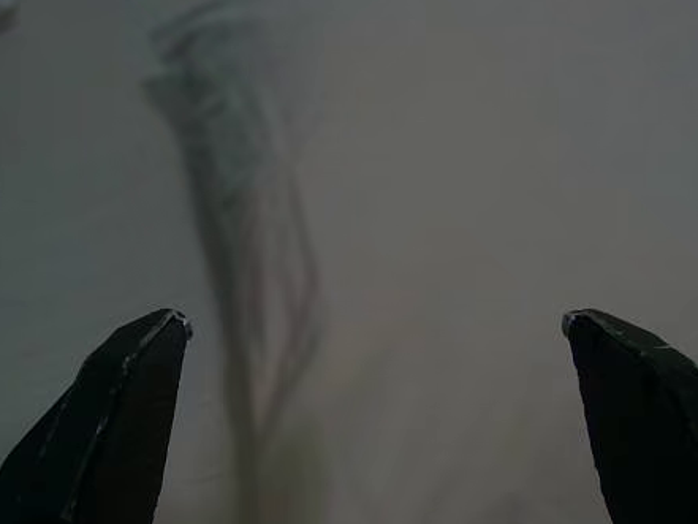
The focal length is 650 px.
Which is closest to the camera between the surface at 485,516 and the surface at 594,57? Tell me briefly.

The surface at 485,516 sits closer.

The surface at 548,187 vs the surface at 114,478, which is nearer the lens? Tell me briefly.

The surface at 114,478 is in front.

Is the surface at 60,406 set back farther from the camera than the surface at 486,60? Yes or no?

No

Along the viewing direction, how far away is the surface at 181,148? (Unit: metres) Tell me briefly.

That's 0.471 metres.

